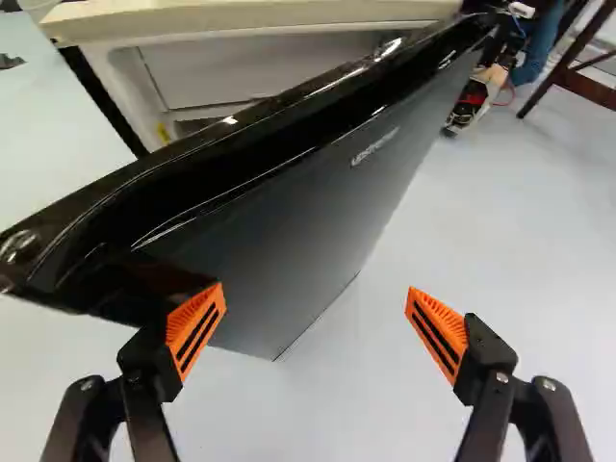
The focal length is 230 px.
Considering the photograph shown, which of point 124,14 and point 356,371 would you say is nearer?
point 124,14

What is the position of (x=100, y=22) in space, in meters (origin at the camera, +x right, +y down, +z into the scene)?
(-0.200, -0.200, 0.200)

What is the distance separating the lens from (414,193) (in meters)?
1.191

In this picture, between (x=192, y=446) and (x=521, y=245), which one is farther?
(x=521, y=245)

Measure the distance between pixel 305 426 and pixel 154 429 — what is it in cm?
78.0

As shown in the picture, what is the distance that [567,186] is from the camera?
1.279 metres

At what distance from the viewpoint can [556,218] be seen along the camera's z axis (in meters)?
1.158

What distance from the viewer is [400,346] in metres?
0.821

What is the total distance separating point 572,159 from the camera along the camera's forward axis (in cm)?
140.5

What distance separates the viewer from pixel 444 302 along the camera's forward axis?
89.9 centimetres

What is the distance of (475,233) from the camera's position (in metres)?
1.081

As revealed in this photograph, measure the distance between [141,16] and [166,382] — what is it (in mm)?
305

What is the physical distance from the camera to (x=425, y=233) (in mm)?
1069

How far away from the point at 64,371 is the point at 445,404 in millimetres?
1226

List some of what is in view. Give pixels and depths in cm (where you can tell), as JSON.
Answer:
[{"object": "fridge", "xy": [298, 221]}, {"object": "floor", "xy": [521, 240], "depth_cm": 107.5}]

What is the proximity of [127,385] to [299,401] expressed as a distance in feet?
2.488

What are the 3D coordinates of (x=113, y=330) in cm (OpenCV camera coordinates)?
(-69.8, 30.8, 77.0)
